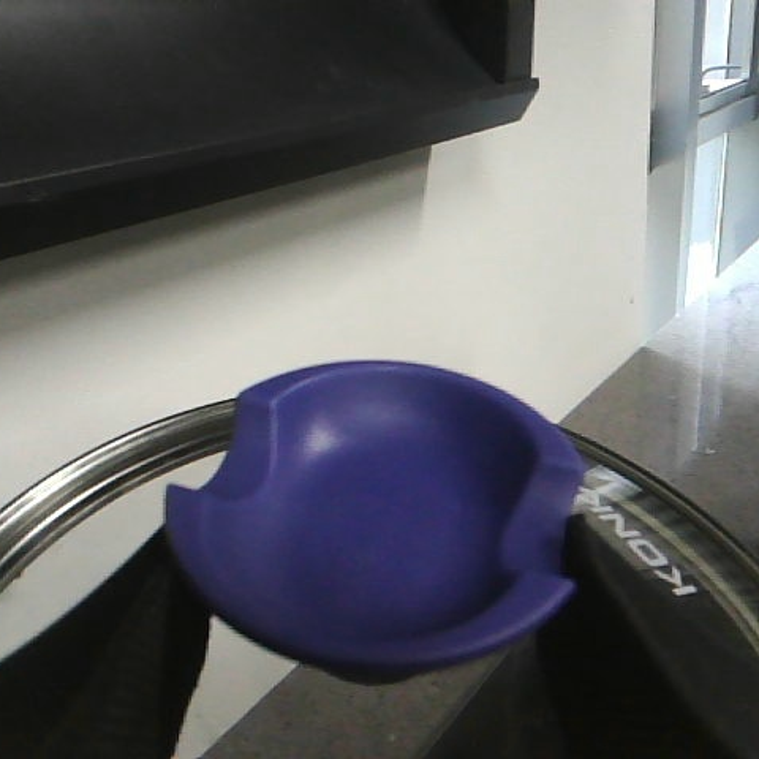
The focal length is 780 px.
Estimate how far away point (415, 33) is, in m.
0.390
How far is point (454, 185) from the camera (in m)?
0.515
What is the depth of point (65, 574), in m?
0.081
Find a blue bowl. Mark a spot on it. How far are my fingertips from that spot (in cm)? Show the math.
Where the fingertips would meet: pixel (379, 569), depth ≈ 11.6 cm
Blue bowl: pixel (372, 533), depth ≈ 11.2 cm
Forward = object depth - fingertip depth = 11.2 - 11.6 = -0.4 cm
Right of the fingertips ≈ -0.1 cm
Down from the fingertips ≈ -0.6 cm
Total distance = sqrt(forward^2 + right^2 + down^2) = sqrt((-0.4)^2 + (-0.1)^2 + (-0.6)^2) = 0.7 cm
